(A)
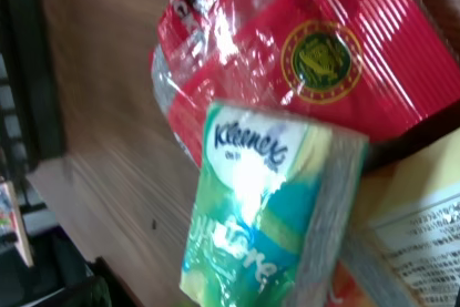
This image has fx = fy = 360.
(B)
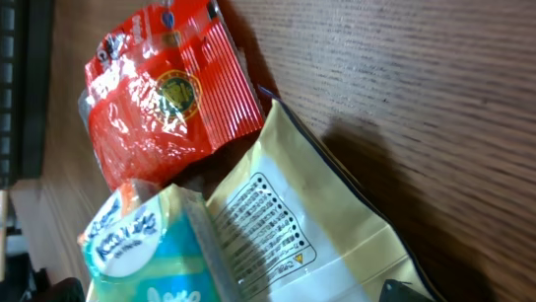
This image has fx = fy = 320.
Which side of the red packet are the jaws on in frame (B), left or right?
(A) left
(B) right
B
